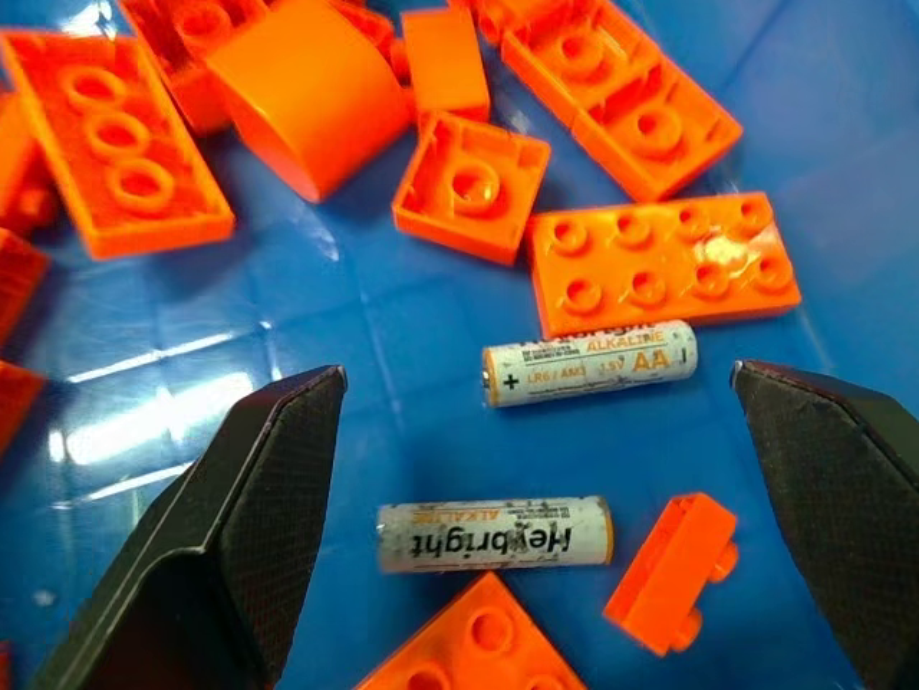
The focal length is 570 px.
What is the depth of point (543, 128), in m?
0.16
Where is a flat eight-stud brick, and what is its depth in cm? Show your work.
Location: (661, 278)
Endpoints: (532, 276), (785, 250)
Apparent span = √((785 − 532)² + (276 − 250)²) = 254 px
Real span ≈ 6.2 cm
Distance from the camera = focal length × real span / apparent span = 570 × 6.2 / 254 = 13.9 cm
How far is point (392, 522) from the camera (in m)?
0.11
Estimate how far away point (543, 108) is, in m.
0.16
